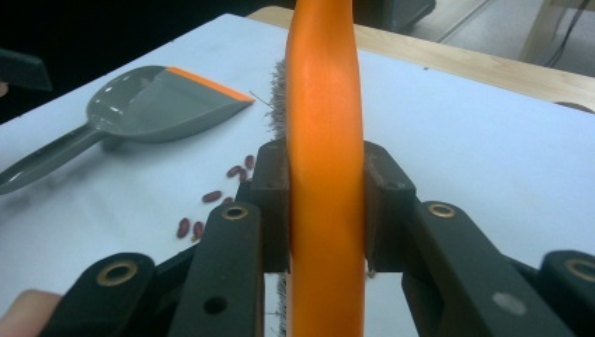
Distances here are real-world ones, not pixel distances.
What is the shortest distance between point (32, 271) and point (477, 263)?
32.5 centimetres

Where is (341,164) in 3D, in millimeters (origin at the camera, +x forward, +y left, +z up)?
(74, -11, 1)

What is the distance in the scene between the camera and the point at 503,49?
157.6 cm

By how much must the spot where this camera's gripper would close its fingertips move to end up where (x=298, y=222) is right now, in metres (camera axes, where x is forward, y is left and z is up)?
(-0.033, 0.009, -0.008)

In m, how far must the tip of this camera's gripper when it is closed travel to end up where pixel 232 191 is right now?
0.18

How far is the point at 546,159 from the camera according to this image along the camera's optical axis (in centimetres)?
26.1

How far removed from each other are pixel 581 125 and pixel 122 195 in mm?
440

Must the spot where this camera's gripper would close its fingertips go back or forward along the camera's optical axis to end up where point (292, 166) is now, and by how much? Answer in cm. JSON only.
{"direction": "back", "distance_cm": 3.4}

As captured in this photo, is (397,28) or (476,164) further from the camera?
(397,28)

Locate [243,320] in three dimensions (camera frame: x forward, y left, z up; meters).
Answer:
(0.045, 0.008, -0.022)

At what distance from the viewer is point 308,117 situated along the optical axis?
0.07m

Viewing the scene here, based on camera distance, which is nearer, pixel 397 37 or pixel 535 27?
pixel 397 37

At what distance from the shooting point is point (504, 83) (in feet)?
1.19

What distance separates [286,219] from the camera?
0.247 ft

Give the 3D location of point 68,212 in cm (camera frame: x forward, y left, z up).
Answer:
(28.9, 21.9, -4.3)

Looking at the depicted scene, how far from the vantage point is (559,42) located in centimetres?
118.4

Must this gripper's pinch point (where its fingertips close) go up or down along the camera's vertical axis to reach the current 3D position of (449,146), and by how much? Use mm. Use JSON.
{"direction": "up", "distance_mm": 27}

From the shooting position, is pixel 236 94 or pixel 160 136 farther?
pixel 236 94

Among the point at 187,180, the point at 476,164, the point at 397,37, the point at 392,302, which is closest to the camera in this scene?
the point at 392,302

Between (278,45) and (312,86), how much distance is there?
427mm

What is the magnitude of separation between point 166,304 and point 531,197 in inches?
10.83

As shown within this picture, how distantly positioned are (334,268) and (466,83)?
0.35 meters

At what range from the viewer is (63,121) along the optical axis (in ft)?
1.30

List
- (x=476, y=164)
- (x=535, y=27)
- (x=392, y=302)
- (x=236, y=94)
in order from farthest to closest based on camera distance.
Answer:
(x=535, y=27) > (x=236, y=94) > (x=476, y=164) > (x=392, y=302)

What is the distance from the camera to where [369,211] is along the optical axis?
0.253 ft

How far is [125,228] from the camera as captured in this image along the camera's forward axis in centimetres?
26.9

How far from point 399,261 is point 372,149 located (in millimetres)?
34
